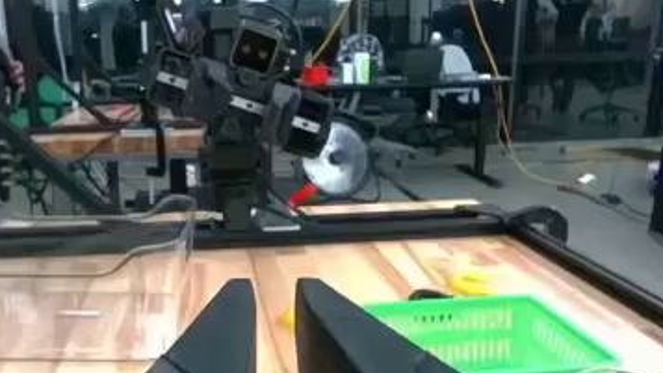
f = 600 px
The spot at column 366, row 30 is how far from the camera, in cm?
427.5cm.
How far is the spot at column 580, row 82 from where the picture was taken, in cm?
483.9cm.
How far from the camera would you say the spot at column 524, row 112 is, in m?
4.808m.
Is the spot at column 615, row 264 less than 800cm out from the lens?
Yes.
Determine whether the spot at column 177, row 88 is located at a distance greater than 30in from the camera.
No.
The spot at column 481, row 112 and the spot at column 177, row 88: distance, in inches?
165.3in.
